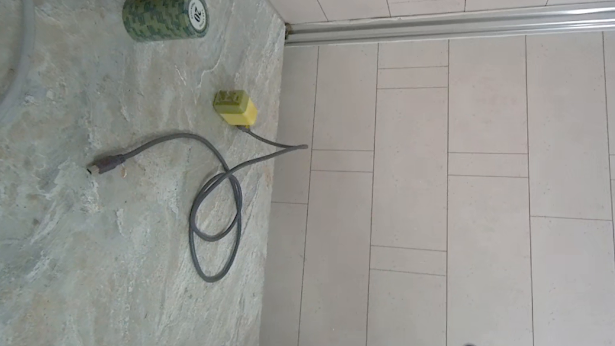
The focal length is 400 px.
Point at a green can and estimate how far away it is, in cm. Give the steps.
Pixel: (161, 17)
Opposite edges: (123, 20), (207, 13)
Size in the image = √((207 - 123)² + (20 - 13)²) = 84 px
True size ≈ 7.3 cm
Distance = focal length × true size / size in the image = 400 × 7.3 / 84 = 34.8 cm
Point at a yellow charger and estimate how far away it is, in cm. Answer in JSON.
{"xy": [235, 106], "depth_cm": 49.3}
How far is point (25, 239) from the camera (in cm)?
27.7
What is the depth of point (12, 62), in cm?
26.7
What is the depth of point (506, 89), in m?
0.681
